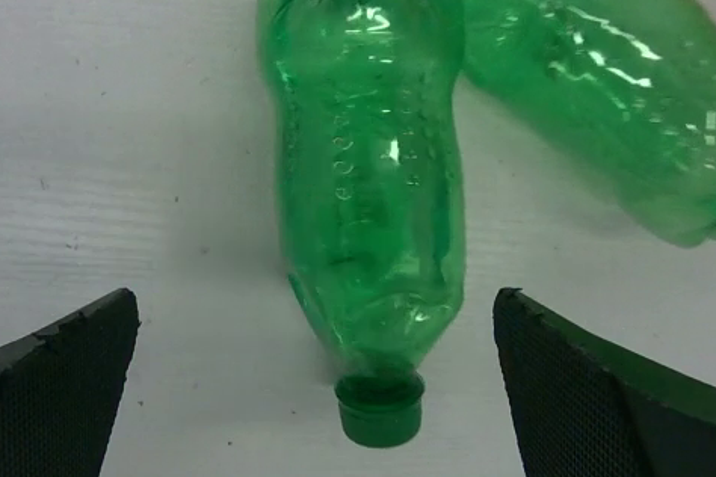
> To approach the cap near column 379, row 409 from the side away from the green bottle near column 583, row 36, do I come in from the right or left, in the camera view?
left
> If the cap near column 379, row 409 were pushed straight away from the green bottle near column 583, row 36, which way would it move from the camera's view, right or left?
left
